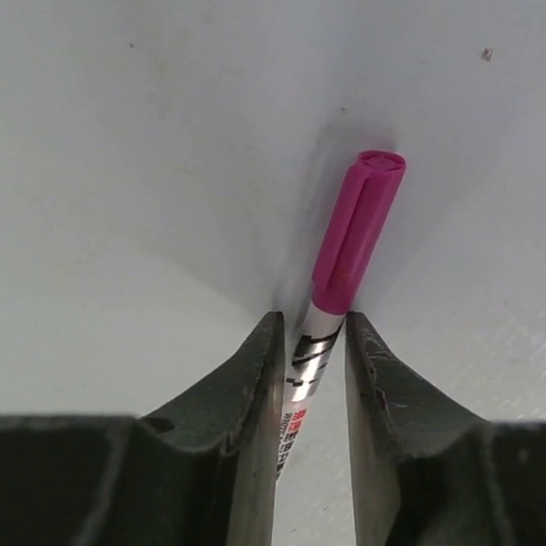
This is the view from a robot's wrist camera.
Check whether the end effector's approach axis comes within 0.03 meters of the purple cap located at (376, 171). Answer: No
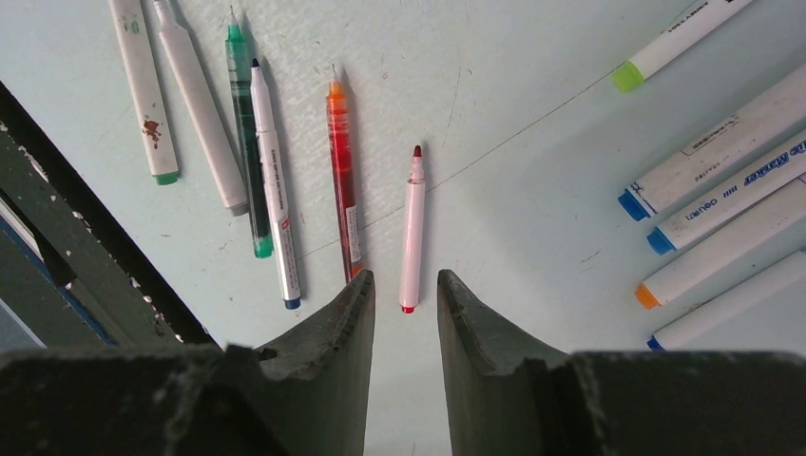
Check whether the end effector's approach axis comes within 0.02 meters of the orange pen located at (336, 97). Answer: No
